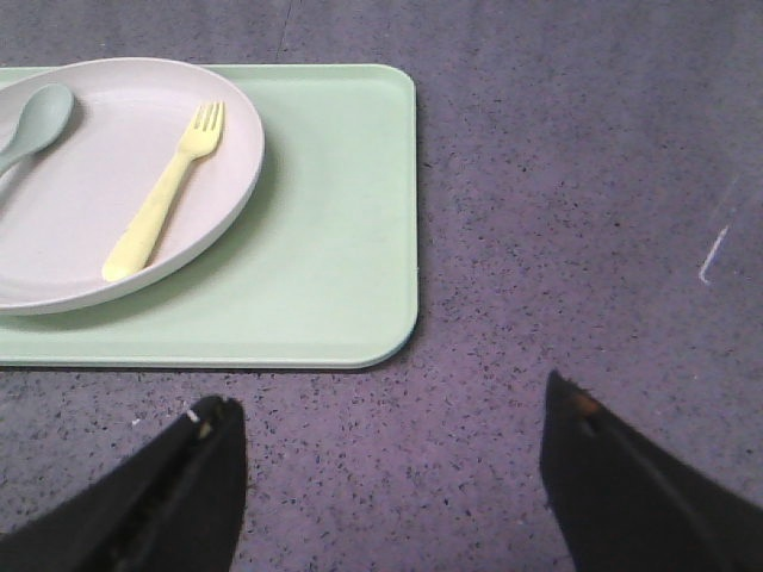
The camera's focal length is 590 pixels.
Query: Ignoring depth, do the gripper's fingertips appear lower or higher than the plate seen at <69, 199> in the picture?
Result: In the picture, the gripper's fingertips appear lower than the plate seen at <69, 199>.
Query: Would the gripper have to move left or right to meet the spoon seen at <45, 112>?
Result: Pretty sure it's left.
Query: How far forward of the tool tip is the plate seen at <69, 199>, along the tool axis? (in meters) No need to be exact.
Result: That'd be 0.27 meters.
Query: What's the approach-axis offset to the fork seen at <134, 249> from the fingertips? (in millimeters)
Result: Still 221 millimeters.
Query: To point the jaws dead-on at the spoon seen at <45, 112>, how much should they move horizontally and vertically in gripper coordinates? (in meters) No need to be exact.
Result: You'd move 0.24 meters to the left and 0.03 meters up.
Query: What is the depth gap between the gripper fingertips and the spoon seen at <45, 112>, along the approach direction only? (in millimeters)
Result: 326 millimeters from the fingertips.
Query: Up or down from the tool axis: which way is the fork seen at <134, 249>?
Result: To aim directly at the fork seen at <134, 249>, the end effector must shift, in its own frame, down.
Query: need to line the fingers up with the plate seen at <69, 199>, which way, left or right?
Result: My answer: left.
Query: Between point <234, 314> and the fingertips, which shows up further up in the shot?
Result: Point <234, 314> is further up in the shot.
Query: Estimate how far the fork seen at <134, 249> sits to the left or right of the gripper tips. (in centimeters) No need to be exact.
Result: Estimate: 14 centimeters to the left.
